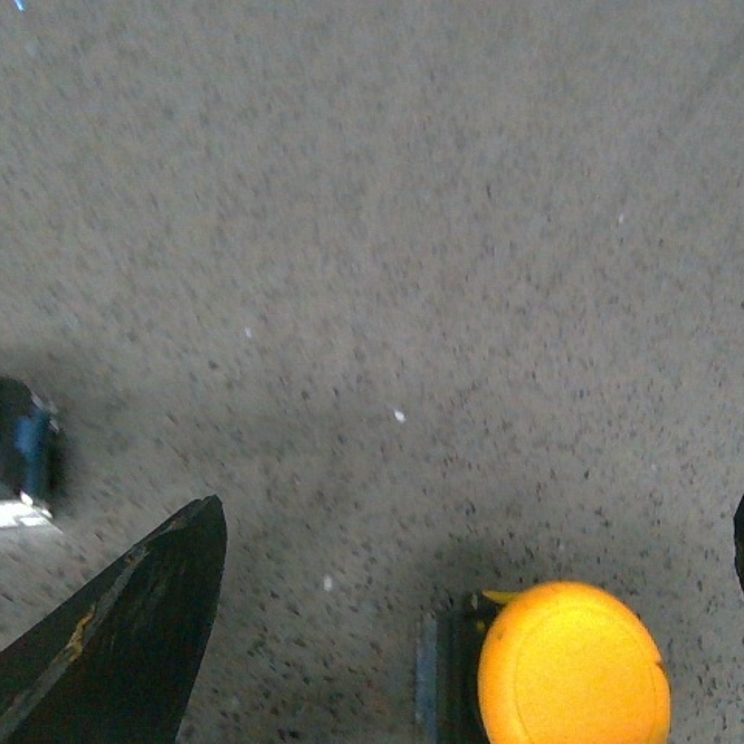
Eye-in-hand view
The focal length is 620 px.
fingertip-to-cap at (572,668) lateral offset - 1.7 centimetres to the right
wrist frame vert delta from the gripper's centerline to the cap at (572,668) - 2.0 centimetres down
